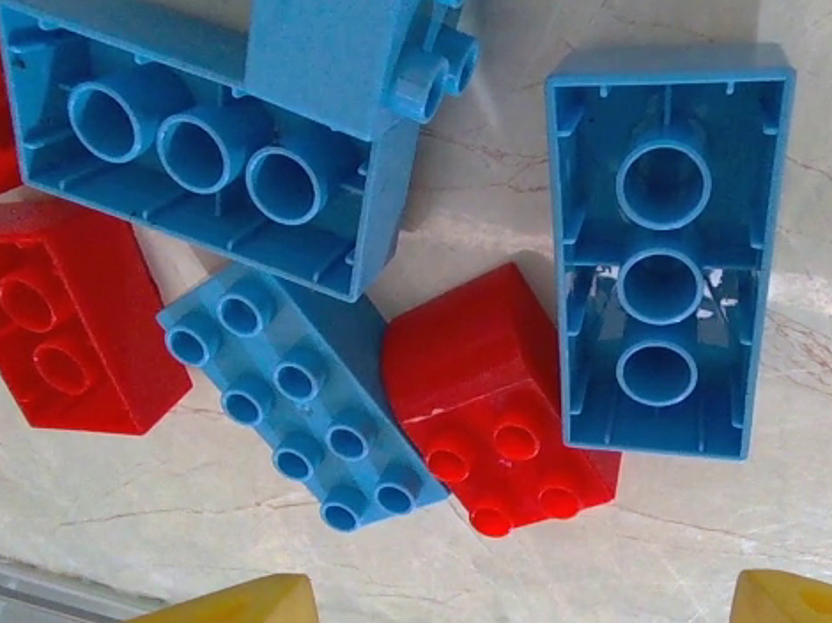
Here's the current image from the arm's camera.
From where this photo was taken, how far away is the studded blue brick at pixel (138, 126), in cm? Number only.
11.1
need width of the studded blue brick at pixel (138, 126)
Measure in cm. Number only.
3.6
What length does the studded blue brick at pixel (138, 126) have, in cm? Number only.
6.6
